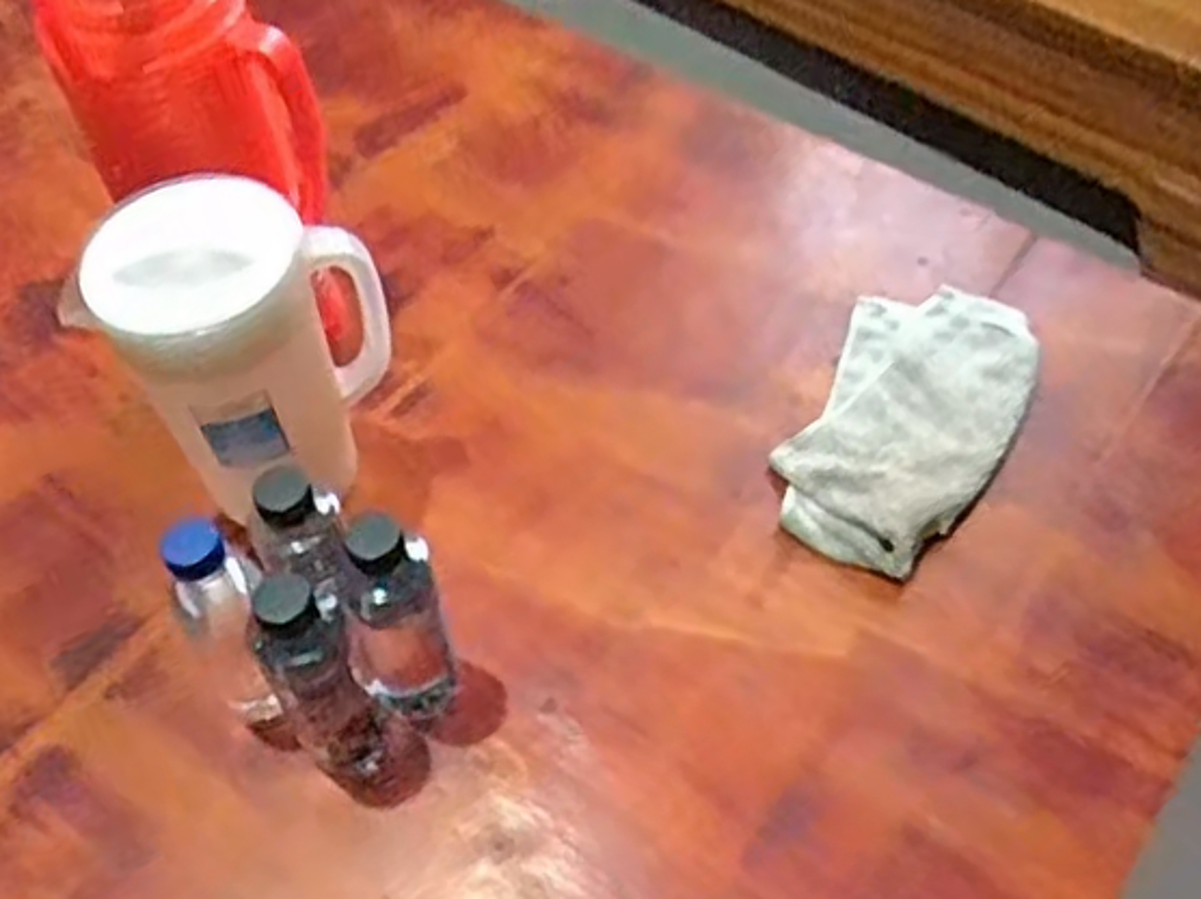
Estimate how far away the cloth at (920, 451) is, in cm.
89.0
